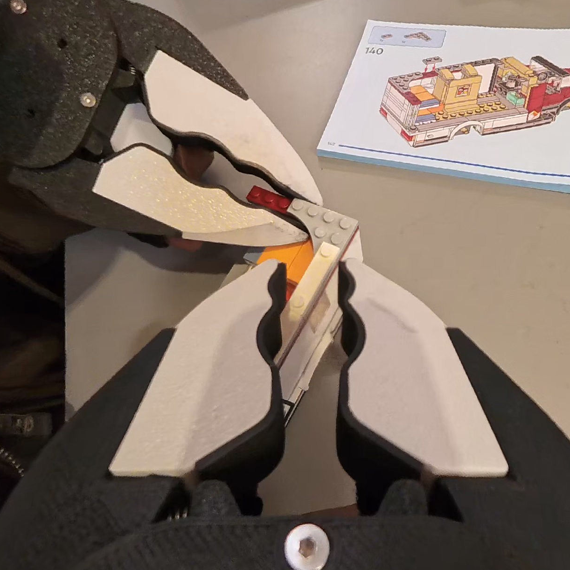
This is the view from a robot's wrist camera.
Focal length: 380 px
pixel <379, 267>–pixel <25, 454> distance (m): 0.215
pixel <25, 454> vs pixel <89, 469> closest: pixel <89, 469>
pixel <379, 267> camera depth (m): 0.216
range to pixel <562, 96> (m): 0.221
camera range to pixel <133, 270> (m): 0.262
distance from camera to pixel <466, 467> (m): 0.061
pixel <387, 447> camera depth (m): 0.065
